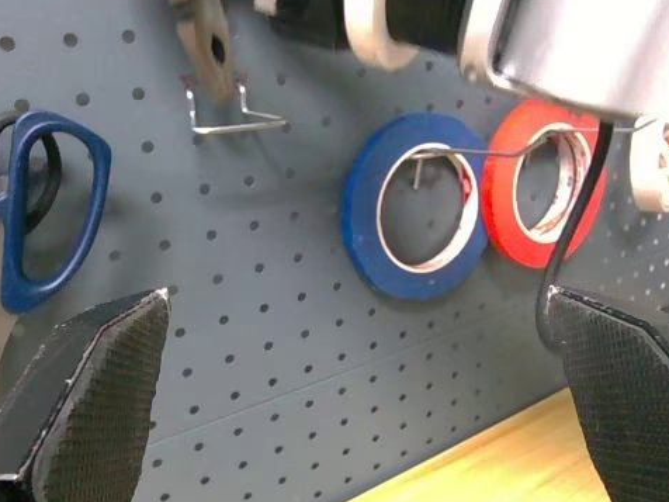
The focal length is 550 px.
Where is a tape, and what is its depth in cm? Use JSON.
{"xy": [409, 137], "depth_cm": 31.3}
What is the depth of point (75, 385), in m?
0.07
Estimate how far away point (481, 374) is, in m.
0.43
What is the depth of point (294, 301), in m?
0.32
